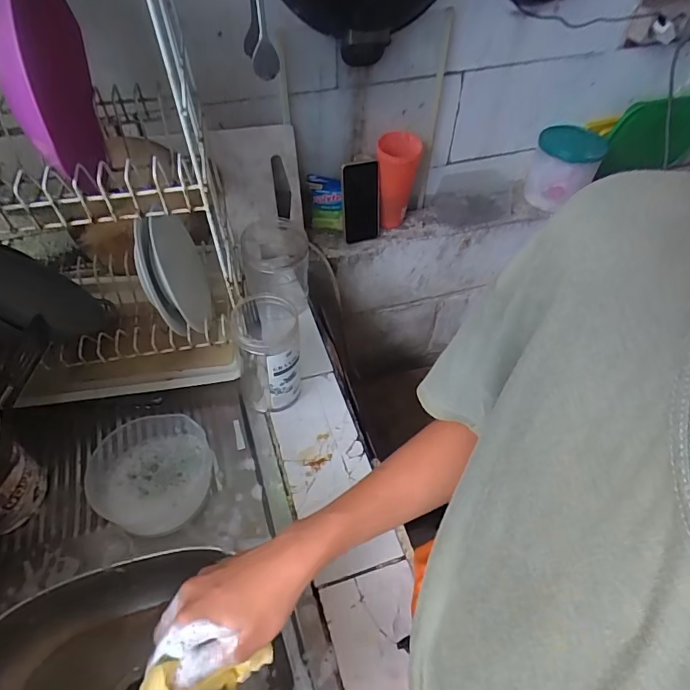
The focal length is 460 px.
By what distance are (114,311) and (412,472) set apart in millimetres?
612

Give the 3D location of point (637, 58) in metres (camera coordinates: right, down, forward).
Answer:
(0.643, -0.630, 1.021)

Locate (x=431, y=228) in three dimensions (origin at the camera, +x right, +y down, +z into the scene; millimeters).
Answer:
(195, -262, 1041)

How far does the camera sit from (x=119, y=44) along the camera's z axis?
713 millimetres

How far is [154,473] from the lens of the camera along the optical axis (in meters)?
0.63

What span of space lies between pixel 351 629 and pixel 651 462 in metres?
0.48

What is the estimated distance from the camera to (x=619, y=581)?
16.7 centimetres

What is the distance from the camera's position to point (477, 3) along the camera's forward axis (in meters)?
0.81

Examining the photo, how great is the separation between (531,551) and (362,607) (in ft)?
1.37

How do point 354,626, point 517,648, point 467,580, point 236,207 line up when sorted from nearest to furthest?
point 517,648
point 467,580
point 354,626
point 236,207

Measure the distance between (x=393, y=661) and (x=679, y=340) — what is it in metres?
0.50

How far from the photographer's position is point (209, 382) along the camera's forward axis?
70.4 centimetres

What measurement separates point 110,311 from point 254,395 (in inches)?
11.41

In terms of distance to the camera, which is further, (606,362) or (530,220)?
(530,220)

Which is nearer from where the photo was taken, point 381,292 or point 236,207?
point 236,207

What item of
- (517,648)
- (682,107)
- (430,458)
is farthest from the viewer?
(682,107)

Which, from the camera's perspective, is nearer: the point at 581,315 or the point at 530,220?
the point at 581,315

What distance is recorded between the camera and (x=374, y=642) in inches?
20.91

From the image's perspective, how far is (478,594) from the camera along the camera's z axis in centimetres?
24.9

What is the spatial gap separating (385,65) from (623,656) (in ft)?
3.02

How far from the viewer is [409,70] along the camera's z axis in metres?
0.87

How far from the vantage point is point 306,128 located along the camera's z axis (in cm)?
90.9

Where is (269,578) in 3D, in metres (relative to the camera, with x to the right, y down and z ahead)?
(-0.058, 0.180, 0.358)
